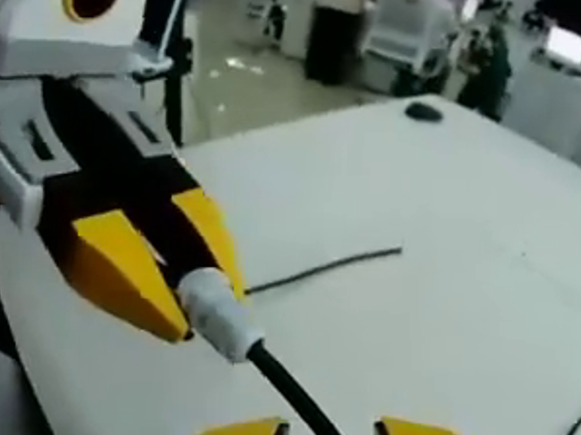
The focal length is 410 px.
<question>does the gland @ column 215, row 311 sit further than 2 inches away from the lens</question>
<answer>yes</answer>
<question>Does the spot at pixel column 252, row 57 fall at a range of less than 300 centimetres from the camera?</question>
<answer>no</answer>
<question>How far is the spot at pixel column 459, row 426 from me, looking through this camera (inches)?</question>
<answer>12.3 inches</answer>
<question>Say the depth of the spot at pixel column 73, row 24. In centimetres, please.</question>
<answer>14.6 centimetres</answer>
